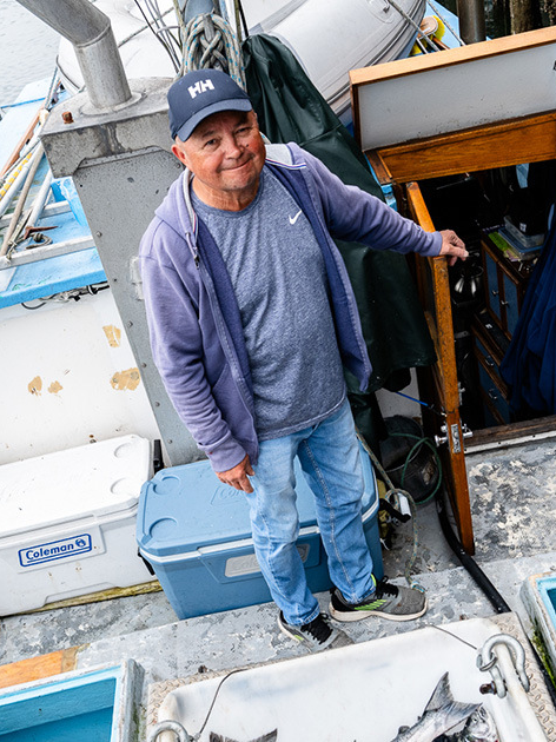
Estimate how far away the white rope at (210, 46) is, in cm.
308.2
